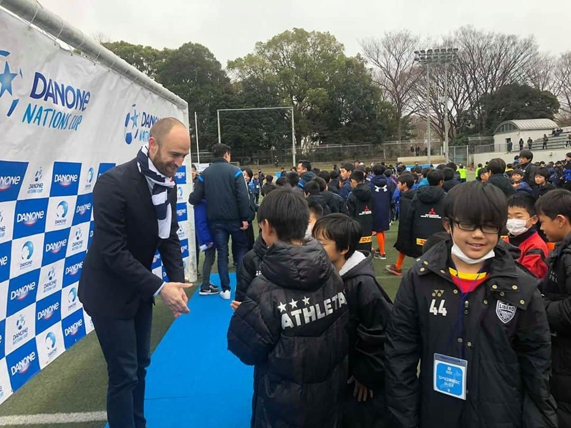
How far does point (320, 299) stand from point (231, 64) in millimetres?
43840

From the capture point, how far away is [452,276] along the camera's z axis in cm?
162

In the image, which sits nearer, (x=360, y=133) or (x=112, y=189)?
(x=112, y=189)

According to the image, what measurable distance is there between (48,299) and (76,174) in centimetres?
91

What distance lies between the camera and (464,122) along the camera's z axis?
4484 cm

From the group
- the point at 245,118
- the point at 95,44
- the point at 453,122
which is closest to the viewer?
the point at 95,44

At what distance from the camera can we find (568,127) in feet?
121

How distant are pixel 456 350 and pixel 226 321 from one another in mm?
3320

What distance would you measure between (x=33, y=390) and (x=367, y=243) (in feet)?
15.2

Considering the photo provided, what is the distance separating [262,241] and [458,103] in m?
47.4

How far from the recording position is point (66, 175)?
2.77 metres

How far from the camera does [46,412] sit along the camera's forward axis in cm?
288

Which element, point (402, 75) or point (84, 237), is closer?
point (84, 237)

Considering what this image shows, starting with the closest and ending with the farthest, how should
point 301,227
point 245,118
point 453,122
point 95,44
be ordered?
1. point 301,227
2. point 95,44
3. point 245,118
4. point 453,122

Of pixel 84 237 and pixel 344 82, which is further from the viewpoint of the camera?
pixel 344 82

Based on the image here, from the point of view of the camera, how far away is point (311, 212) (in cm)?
388

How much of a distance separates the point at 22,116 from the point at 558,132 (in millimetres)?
42623

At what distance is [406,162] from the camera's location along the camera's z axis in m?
36.8

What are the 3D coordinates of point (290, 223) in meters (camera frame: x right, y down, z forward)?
(0.02, 0.05, 1.89)

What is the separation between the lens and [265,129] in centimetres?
3838

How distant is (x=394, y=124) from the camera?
41.4 m

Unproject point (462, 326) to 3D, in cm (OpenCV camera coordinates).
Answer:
(70, 45, 157)

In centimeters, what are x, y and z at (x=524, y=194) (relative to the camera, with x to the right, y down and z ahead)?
(181, -15, 299)
